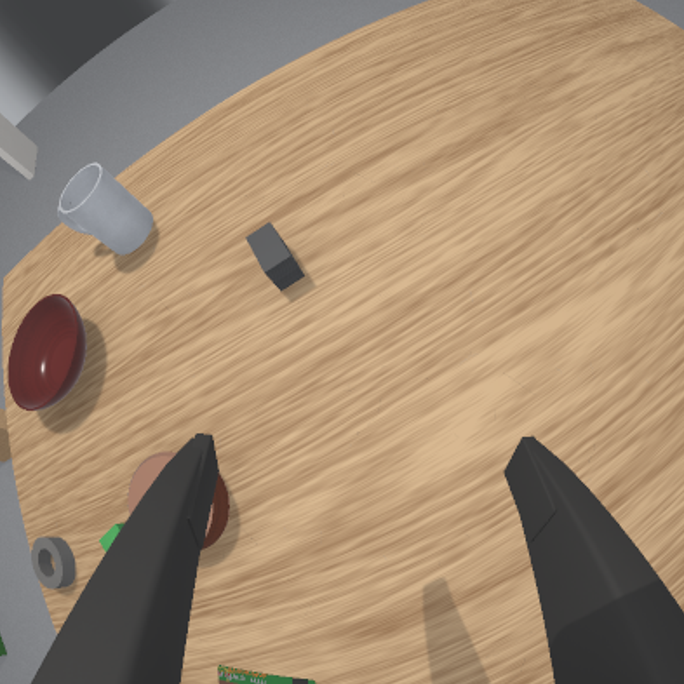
Prompt: Work out whether pixel (432, 281) or the bowl located at (47, 354) is the more distant one.
Response: bowl located at (47, 354)

Prompt: Which is more close to camera, pixel (207, 279) or pixel (253, 446)?
Response: pixel (253, 446)

Prompt: The block located at (274, 256) from the mug located at (105, 209), distance (mm)?
Response: 203

Prompt: Pixel (298, 594) further away than the mug located at (105, 209)? Yes or no?
Response: no

Prompt: What's the distance from my viewpoint to the block located at (274, 256) (mm)?
Response: 319

Prompt: Pixel (314, 616) is how far from the camera (mm)?
Response: 259

Prompt: Report the depth value at pixel (406, 207). I need it in mm.
Response: 346

Prompt: From this vantage point, how far off is pixel (556, 270) (mm)?
Response: 296

